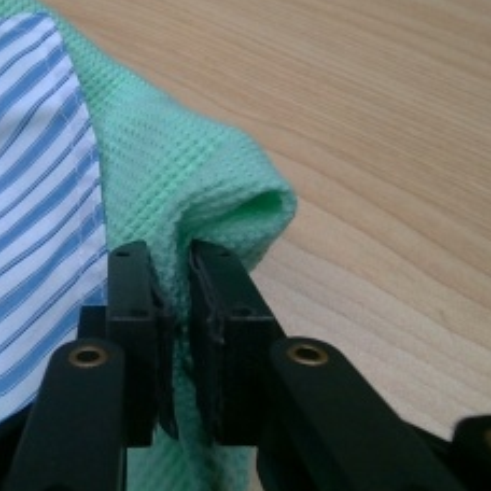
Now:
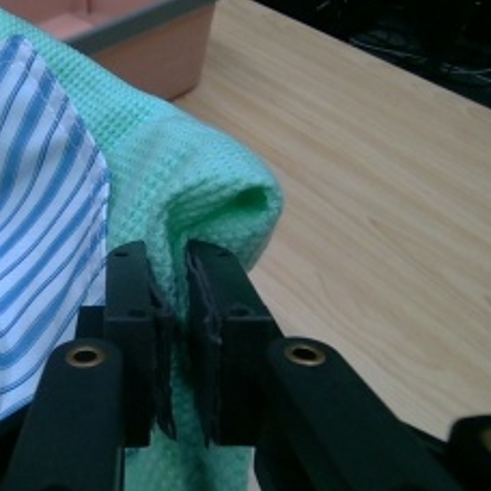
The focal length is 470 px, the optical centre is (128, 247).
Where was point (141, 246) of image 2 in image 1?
moved
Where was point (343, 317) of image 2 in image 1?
out of view
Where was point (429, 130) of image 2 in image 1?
out of view
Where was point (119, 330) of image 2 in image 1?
on the gripper
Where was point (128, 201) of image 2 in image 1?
moved
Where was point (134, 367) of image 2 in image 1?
on the gripper
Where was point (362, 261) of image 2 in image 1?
out of view
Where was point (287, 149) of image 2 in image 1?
out of view
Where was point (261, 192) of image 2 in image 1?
on the gripper
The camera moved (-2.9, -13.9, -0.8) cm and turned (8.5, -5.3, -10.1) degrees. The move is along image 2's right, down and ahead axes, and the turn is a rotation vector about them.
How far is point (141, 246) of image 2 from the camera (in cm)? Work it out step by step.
In image 1: it moved, so can't triangulate
Depth ≈ 9.9 cm
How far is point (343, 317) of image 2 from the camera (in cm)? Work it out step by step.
In image 1: out of view, so can't triangulate
Depth ≈ 25.9 cm
